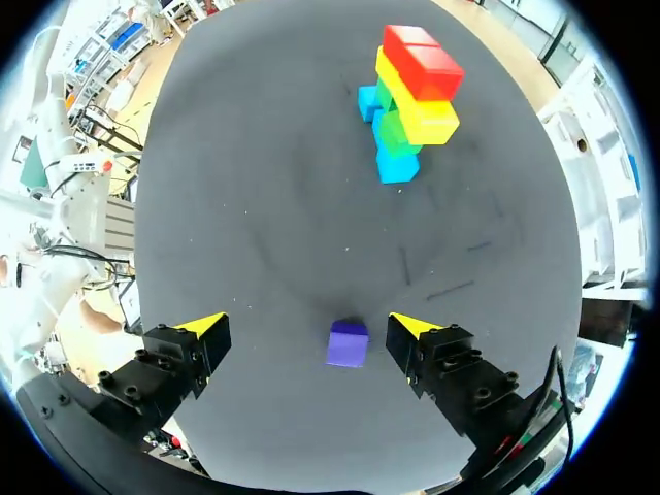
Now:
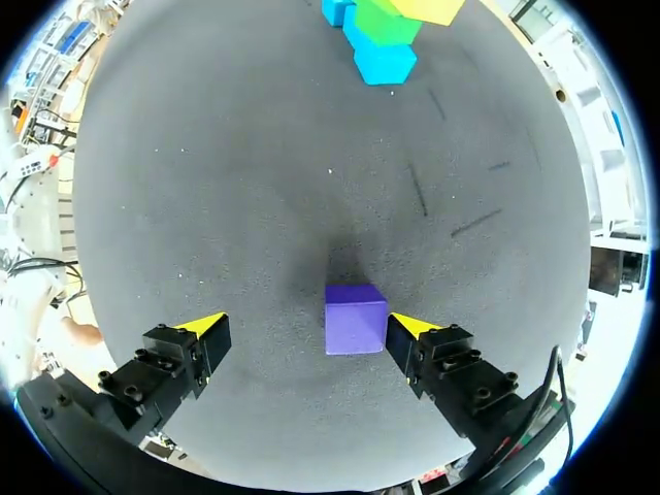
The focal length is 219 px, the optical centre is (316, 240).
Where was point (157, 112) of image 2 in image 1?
[222, 171]
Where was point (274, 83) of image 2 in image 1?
[315, 172]
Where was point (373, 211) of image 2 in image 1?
[371, 279]
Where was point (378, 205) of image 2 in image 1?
[375, 275]
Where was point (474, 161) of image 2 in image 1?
[456, 244]
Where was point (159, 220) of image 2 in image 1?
[219, 257]
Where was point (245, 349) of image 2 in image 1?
[269, 357]
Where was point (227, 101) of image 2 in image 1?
[279, 180]
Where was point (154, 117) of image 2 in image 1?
[219, 173]
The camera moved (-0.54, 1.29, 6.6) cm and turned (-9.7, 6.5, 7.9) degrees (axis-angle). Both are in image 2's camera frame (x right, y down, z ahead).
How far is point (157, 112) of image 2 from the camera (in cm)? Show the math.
In image 1: (222, 171)
Lens distortion: too large to triangulate
Depth by eye ≈ 12.3 cm
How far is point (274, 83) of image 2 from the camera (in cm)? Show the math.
In image 1: (315, 172)
Lens distortion: too large to triangulate
Depth by eye ≈ 11.9 cm
